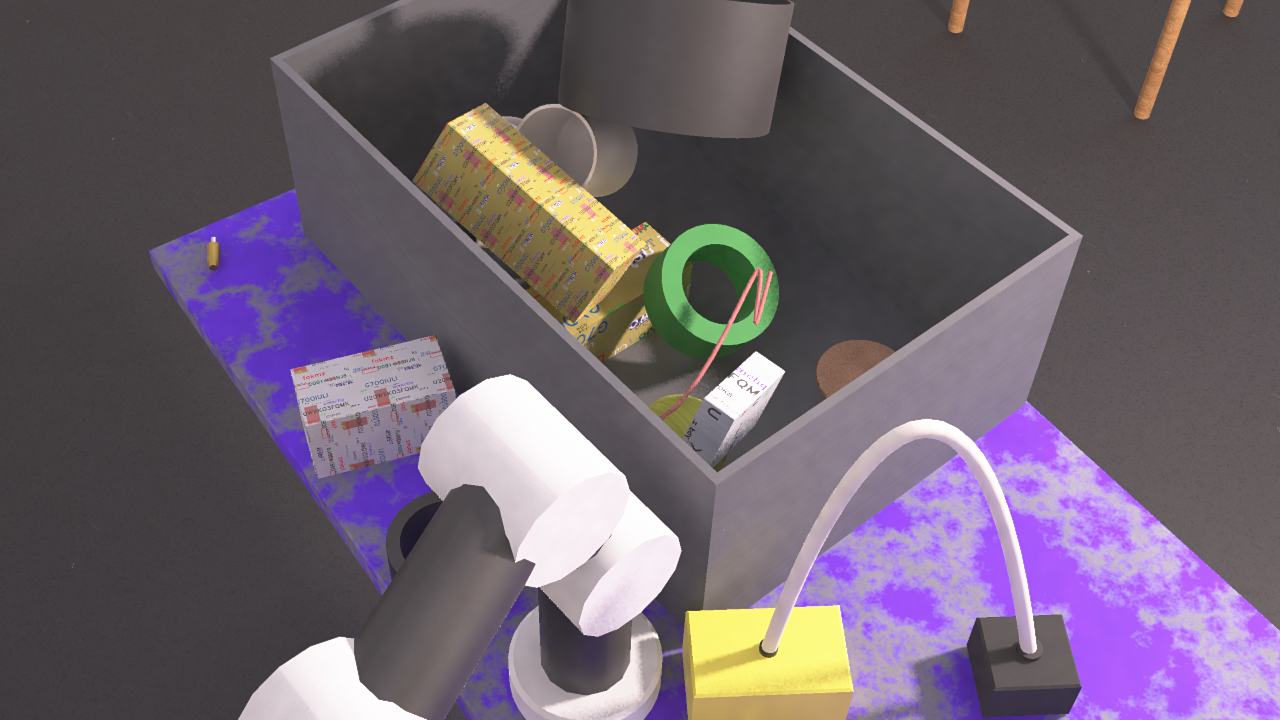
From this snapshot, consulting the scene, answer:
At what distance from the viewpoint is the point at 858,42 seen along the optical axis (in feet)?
9.370

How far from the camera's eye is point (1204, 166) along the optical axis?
2.660 meters

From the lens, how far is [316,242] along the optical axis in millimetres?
1535

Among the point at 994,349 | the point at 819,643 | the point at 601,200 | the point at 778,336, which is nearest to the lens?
the point at 819,643

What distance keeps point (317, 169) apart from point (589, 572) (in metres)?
0.572

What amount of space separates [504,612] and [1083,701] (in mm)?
543

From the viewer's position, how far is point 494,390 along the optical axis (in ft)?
3.184

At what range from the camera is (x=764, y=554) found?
1235mm

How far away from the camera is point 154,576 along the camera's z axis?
207.4 centimetres

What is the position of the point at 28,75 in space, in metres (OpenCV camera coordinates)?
(-1.077, -0.501, 2.734)

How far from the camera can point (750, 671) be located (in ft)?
3.850

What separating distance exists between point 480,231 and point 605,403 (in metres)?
0.264

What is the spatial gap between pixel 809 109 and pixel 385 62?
403mm

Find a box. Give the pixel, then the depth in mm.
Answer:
[372, 404], 1316 mm

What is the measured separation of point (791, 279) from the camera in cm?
152.5

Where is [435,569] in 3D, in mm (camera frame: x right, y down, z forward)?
(-120, 123, 914)

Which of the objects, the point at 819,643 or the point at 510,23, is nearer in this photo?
the point at 819,643

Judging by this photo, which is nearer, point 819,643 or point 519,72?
point 819,643
